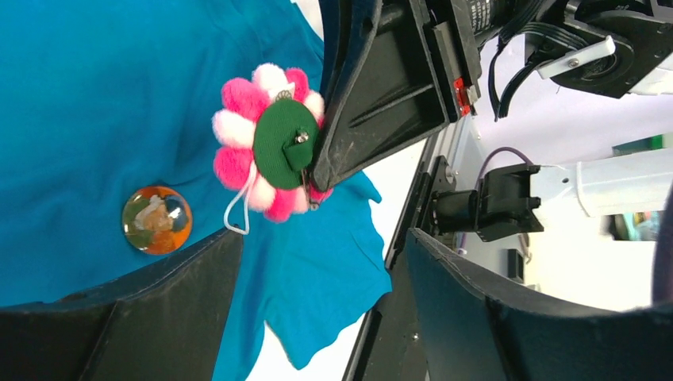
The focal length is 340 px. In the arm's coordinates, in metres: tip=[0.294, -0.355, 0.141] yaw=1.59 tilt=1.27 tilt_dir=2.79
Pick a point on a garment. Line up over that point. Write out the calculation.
Garment: at (117, 67)
Spot straight below the gripper: (185, 244)
Offset right in the picture ~ -0.056 m
Offset up in the picture ~ 0.104 m
Picture right, in the arm's axes = (cos(yaw), sin(yaw)) = (cos(1.59), sin(1.59)) = (-0.019, 1.000)
Picture up, in the arm's axes = (-sin(yaw), cos(yaw)) = (-1.000, -0.019)
Move = offset right * picture right + offset up * picture up = -0.056 * (-0.019, 1.000) + 0.104 * (-1.000, -0.019) = (-0.103, -0.058) m
Target = tip + move = (0.294, -0.355) + (-0.103, -0.058) = (0.191, -0.413) m
Length of the move = sqrt((-0.103)**2 + (-0.058)**2) = 0.118 m
Lined up before the move (within 0.02 m)? 0.118 >= 0.02, so no
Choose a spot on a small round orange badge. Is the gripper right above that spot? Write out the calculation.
Small round orange badge: at (157, 212)
Spot straight below the gripper: (185, 244)
Offset right in the picture ~ -0.023 m
Offset up in the picture ~ 0.018 m
Picture right, in the arm's axes = (cos(yaw), sin(yaw)) = (cos(1.59), sin(1.59)) = (-0.019, 1.000)
Picture up, in the arm's axes = (-sin(yaw), cos(yaw)) = (-1.000, -0.019)
Move = offset right * picture right + offset up * picture up = -0.023 * (-0.019, 1.000) + 0.018 * (-1.000, -0.019) = (-0.018, -0.023) m
Target = tip + move = (0.294, -0.355) + (-0.018, -0.023) = (0.276, -0.378) m
Length of the move = sqrt((-0.018)**2 + (-0.023)**2) = 0.029 m
Lined up (within 0.02 m)? 0.029 >= 0.02, so no
